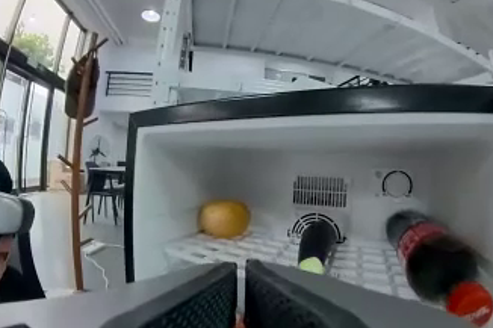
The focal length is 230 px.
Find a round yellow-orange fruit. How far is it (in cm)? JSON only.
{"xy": [226, 219], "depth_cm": 32.5}
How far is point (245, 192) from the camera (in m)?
0.420
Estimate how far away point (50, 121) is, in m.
4.382
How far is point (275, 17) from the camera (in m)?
0.935
